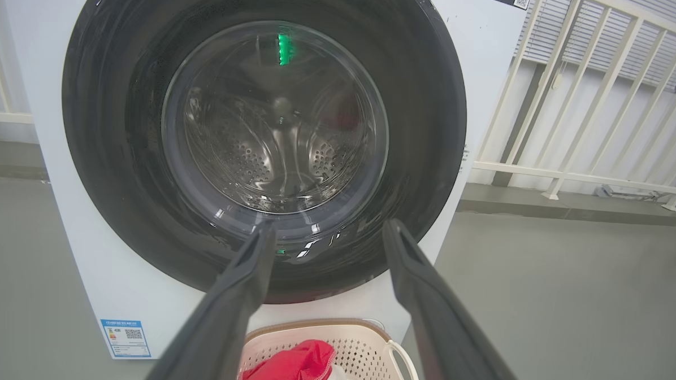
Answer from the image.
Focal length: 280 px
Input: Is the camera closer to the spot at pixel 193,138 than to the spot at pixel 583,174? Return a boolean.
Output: true
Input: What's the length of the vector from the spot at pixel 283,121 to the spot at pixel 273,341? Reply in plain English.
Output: The distance separating the spot at pixel 283,121 and the spot at pixel 273,341 is roughly 37.8 cm.
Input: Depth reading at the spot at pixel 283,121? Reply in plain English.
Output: The spot at pixel 283,121 sits 38.7 cm from the camera.
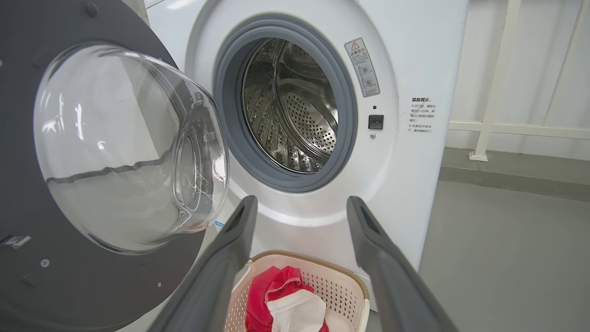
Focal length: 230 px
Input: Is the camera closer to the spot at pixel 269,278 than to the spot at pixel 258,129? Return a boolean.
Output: true
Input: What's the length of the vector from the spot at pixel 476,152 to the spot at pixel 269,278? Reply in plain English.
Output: The distance separating the spot at pixel 476,152 and the spot at pixel 269,278 is roughly 100.4 cm.
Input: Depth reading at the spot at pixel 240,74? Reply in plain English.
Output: The spot at pixel 240,74 sits 50.4 cm from the camera.
